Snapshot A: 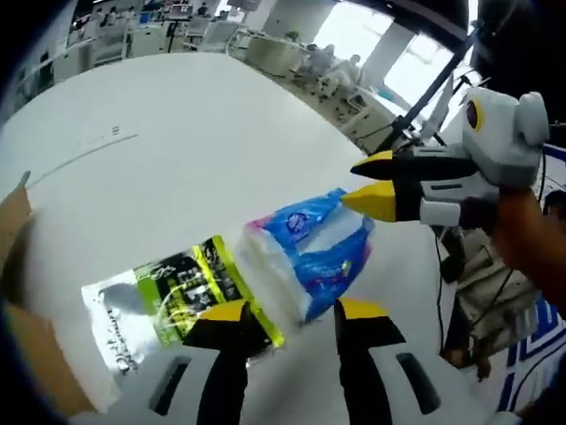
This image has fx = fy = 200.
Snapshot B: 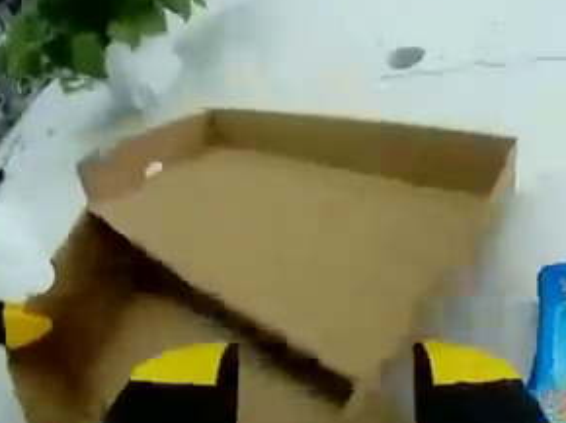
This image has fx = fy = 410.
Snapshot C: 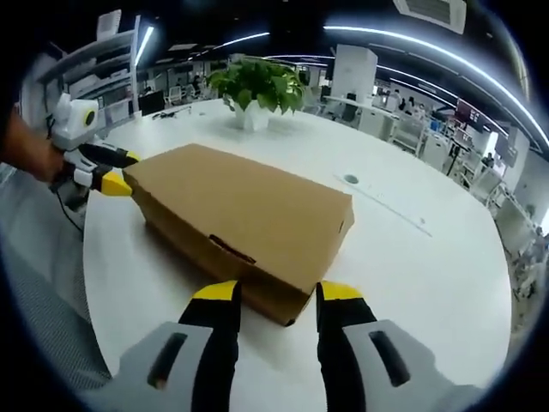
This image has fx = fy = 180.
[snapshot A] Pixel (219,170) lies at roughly 0.243 metres from the camera.
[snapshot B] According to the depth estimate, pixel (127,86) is 0.625 metres from the camera.
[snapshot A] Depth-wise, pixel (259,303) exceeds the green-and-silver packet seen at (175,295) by 0.027 metres.
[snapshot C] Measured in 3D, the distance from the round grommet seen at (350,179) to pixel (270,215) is 0.342 metres.
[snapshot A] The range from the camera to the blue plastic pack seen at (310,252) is 0.156 metres.
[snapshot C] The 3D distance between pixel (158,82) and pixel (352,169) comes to 7.426 metres.
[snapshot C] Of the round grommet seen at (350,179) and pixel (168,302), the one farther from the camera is the round grommet seen at (350,179).
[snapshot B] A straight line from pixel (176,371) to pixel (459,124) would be 0.279 metres long.
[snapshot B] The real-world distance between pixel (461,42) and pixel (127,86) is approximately 0.515 metres.
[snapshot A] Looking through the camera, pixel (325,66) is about 2.924 metres away.
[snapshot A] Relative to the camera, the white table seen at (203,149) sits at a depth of 0.253 metres.
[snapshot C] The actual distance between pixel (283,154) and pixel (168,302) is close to 0.461 metres.
